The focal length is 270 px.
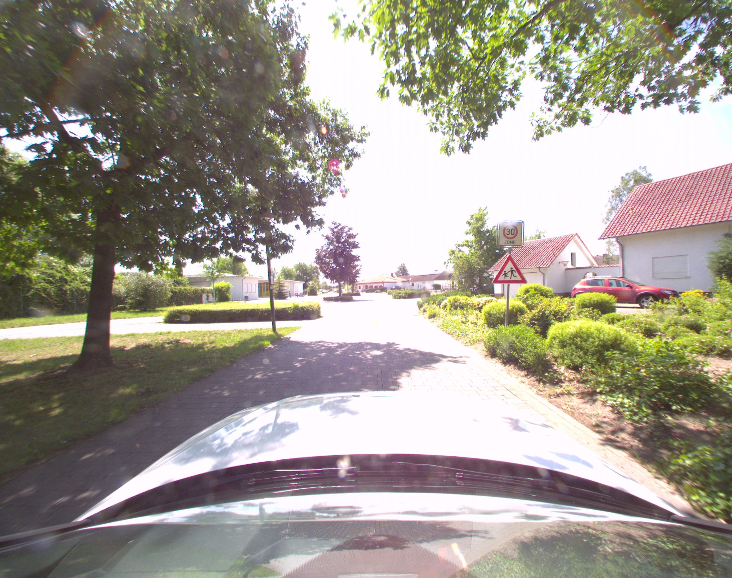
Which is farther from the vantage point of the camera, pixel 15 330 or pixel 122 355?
pixel 15 330

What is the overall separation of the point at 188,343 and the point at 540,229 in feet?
122

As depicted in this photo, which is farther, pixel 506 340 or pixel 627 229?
pixel 627 229

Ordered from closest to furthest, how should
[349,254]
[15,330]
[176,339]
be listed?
[176,339]
[15,330]
[349,254]

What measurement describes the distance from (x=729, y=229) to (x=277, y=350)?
23.0 metres

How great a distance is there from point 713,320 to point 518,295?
15.8 ft

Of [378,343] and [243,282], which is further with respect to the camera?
[243,282]

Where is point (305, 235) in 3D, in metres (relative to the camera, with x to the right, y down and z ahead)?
(-1.88, -1.46, 7.83)

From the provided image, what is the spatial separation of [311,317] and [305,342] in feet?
20.8

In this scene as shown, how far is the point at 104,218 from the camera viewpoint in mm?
6416

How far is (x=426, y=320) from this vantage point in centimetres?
1194

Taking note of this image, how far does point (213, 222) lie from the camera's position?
746cm

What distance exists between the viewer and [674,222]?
52.4 feet

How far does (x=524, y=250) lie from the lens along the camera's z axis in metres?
23.3

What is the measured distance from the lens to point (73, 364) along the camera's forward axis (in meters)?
5.51

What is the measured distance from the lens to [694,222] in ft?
49.4

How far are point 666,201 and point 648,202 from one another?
1.10 meters

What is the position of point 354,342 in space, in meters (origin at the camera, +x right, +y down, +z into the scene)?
(-0.45, 1.52, 7.66)

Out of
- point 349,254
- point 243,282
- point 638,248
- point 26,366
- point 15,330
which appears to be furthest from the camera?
point 243,282

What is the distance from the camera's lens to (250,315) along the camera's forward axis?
1355cm

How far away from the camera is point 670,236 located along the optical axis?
16286mm

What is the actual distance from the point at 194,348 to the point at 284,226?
404 cm

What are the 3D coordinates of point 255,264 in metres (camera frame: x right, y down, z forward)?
(-3.45, -0.68, 8.15)
